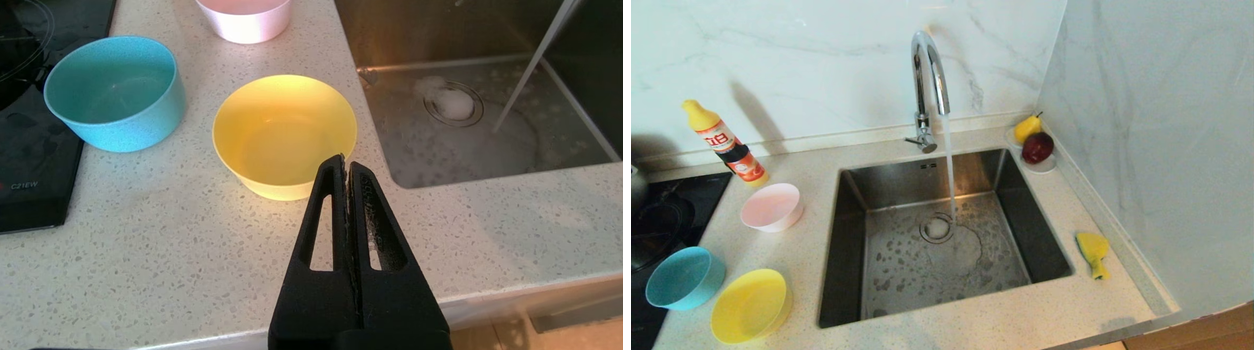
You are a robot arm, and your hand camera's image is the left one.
Which one is less deep in the scene, the yellow bowl seen at 284,134 or pixel 590,53?
Answer: Looks like the yellow bowl seen at 284,134.
What depth would a depth sensor at the camera report for pixel 247,280?
Answer: About 26.3cm.
In this picture, how far from the camera is pixel 16,159?
Answer: Maybe 31.6cm.
depth from camera for pixel 157,203
Answer: The depth is 29.6cm.
